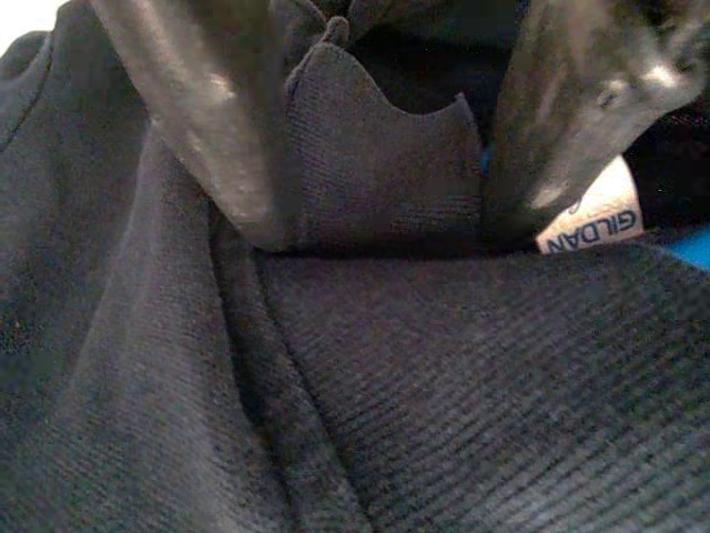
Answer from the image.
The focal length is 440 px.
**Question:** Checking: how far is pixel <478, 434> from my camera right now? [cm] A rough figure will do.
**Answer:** 7 cm

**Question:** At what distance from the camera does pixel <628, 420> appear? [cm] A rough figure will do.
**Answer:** 6 cm

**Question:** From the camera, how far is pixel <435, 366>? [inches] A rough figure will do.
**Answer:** 3 in

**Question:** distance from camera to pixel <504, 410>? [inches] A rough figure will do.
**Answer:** 3 in

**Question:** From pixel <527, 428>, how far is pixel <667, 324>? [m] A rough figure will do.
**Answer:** 0.03 m

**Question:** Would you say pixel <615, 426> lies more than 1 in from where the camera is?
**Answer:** yes

